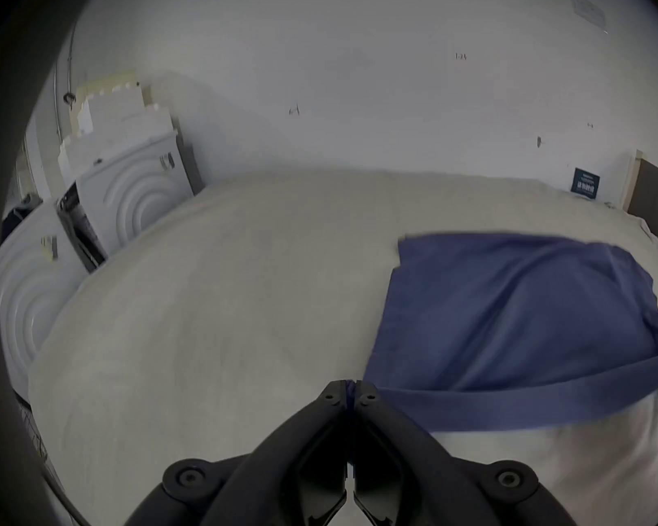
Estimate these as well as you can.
distance from camera to the spot at column 427, row 250?
a) 32.6 centimetres
b) 10.7 centimetres
c) 18.7 centimetres
d) 56.9 centimetres
a)
Any idea how far the spot at column 328, row 256 is from the spot at column 416, row 130?
a) 120.8 centimetres
b) 68.8 centimetres
b)
Tell which is farther away: the spot at column 328, row 256 or the spot at column 416, row 130.
a) the spot at column 328, row 256
b) the spot at column 416, row 130
b)
how far past the spot at column 359, row 397 is the spot at column 150, row 325, depth-wise
a) 20.7 centimetres
b) 12.0 centimetres
c) 4.0 centimetres
d) 6.9 centimetres
a)
the camera and the spot at column 478, row 136 more than 49 centimetres apart?
a) No
b) Yes
b)
Find the depth of the spot at column 498, row 166.
a) 68.9 centimetres
b) 32.5 centimetres
a)
